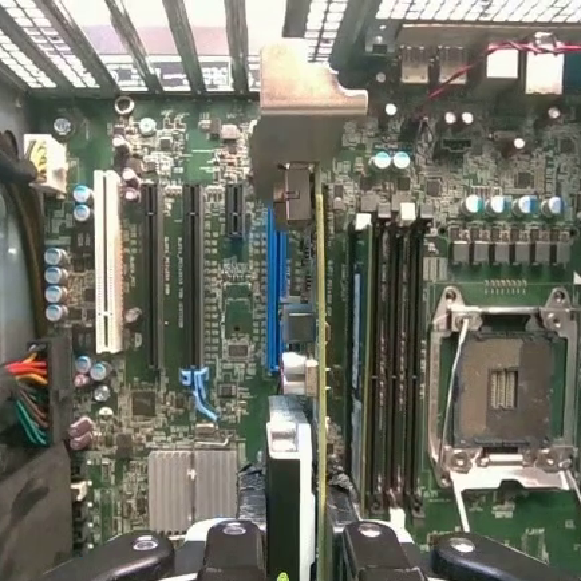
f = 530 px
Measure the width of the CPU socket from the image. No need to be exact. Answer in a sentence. I'd put it at 8 centimetres.
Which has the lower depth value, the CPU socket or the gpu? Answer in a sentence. The gpu is the nearer one.
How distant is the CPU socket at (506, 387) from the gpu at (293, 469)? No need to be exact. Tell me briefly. roughly 19 centimetres
